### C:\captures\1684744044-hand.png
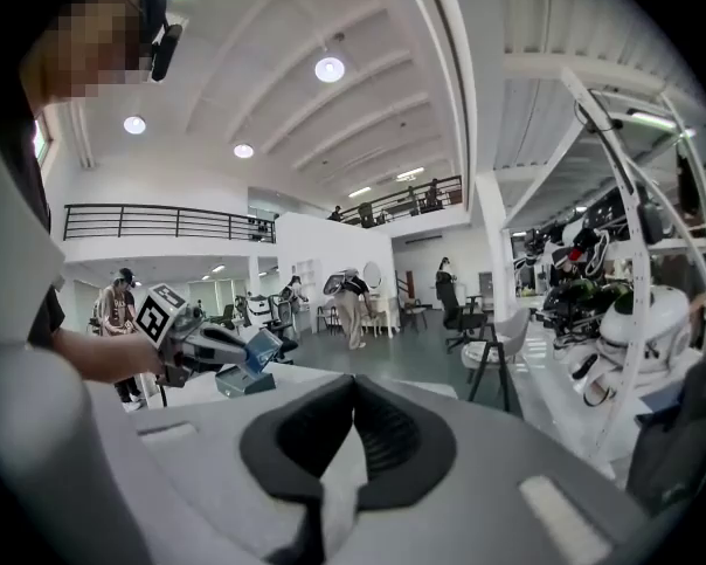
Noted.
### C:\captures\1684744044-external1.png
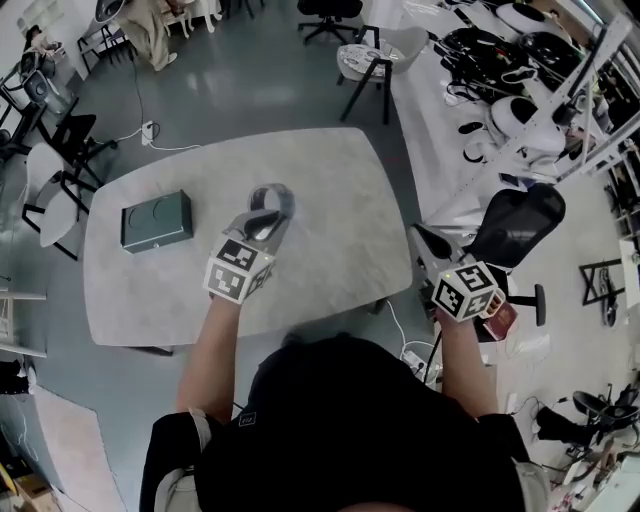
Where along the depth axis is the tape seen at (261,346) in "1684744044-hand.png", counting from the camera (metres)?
0.27
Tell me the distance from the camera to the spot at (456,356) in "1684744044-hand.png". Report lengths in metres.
2.15
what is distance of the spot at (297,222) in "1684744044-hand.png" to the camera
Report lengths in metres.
5.18
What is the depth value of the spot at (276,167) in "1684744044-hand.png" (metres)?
6.17
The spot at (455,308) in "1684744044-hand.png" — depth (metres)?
2.45
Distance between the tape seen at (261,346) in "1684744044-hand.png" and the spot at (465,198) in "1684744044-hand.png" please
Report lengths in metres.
4.56
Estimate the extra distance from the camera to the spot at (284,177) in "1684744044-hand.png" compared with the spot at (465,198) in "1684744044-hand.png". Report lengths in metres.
3.11
